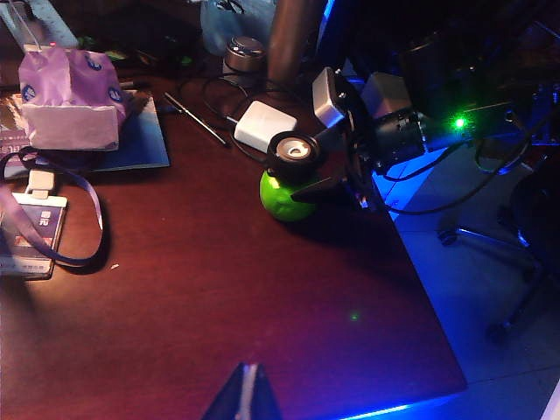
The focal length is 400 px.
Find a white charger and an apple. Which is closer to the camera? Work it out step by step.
White charger: at (265, 125), depth: about 60.9 cm
Apple: at (283, 199), depth: about 49.3 cm
Compare the depths: 49.3 < 60.9
Answer: apple
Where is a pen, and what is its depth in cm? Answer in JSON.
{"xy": [197, 118], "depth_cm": 61.6}
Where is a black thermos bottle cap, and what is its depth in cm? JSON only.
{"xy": [293, 153], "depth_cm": 46.8}
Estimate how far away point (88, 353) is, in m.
0.384
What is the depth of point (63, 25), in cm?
63.9
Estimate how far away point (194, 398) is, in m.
0.382
